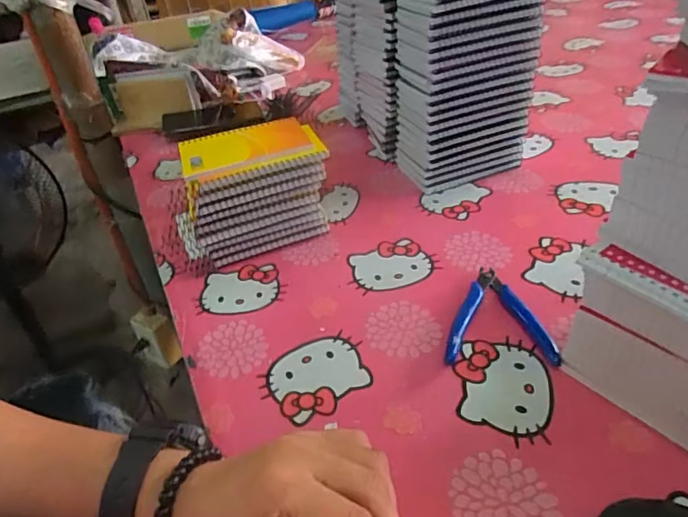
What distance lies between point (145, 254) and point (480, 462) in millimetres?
784

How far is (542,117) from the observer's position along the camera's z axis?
75.8cm

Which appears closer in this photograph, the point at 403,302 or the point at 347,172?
the point at 403,302

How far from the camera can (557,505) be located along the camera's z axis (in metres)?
0.322

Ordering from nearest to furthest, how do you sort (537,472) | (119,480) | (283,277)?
(119,480) < (537,472) < (283,277)

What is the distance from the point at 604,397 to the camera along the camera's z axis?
1.240 ft

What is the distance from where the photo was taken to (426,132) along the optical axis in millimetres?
581

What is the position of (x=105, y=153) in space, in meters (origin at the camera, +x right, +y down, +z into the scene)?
(-0.406, -0.180, 0.868)

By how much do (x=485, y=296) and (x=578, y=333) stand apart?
109mm

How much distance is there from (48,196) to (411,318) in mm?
1758

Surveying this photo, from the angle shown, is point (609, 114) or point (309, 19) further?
point (309, 19)

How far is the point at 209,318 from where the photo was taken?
49.1 centimetres

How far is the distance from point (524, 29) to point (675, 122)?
0.332 m

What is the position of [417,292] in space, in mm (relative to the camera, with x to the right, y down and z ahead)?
(68, 32, 487)

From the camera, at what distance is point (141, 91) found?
84.7cm

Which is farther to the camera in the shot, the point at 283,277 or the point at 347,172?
the point at 347,172

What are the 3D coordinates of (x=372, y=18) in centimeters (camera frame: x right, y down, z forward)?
(3.5, -28.9, 62.0)

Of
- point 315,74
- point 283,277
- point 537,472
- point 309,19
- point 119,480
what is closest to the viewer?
point 119,480

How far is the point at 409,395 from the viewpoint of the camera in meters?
0.396

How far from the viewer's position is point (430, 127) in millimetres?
575

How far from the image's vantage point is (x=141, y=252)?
0.969m

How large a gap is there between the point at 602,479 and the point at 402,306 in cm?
20.4

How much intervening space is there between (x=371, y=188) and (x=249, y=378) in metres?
0.310
